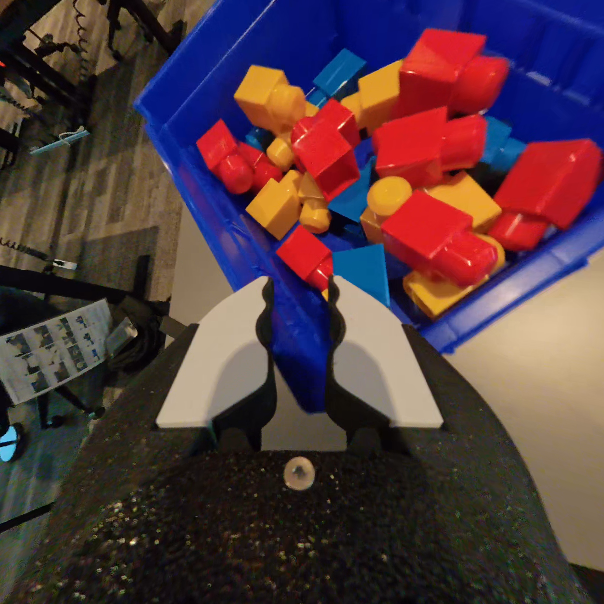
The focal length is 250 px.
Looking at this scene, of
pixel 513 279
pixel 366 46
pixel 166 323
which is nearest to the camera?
pixel 513 279

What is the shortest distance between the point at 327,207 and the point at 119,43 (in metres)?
3.416

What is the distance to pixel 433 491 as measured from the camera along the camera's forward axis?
48 millimetres

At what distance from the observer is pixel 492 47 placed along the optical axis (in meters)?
0.153

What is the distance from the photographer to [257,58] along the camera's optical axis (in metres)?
0.224

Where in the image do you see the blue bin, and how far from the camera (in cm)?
(209, 108), 23.1 cm

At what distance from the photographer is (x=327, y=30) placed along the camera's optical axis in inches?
9.17

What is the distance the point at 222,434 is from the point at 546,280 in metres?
0.149

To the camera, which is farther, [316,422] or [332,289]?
[316,422]

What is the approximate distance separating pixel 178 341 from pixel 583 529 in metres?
0.236

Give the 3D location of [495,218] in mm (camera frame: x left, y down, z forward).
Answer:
(-114, -49, 149)

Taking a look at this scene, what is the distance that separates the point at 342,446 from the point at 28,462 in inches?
96.04

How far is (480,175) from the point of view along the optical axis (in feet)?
0.533

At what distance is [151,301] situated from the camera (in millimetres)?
1360

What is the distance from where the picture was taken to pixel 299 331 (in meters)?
0.151

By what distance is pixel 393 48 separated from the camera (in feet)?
0.667

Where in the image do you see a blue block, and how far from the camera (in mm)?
(362, 271), 144 mm

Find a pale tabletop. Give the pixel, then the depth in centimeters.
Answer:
[522, 359], 16.5 centimeters

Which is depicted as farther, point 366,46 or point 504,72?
point 366,46

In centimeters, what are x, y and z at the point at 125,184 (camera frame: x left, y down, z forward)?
(124.4, -82.7, 178.8)
